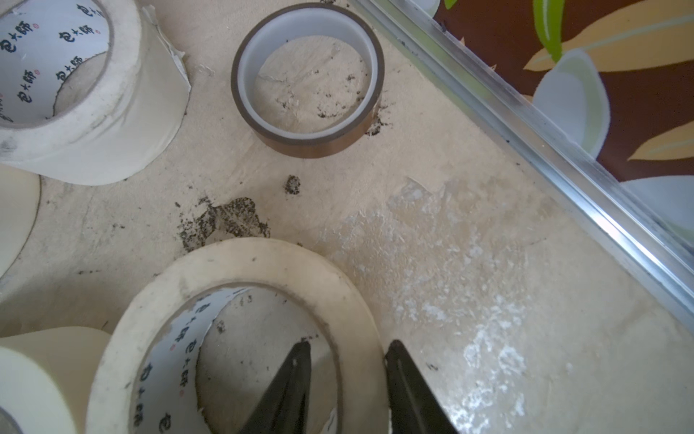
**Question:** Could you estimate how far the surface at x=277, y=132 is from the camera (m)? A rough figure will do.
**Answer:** 0.14 m

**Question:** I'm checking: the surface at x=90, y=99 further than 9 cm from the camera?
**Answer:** yes

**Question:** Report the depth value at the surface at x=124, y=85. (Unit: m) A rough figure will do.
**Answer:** 0.13 m

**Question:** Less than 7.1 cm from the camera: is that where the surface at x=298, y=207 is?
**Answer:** no

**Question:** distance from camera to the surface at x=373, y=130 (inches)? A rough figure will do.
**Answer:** 6 in

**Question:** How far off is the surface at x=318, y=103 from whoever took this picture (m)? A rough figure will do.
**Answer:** 0.16 m

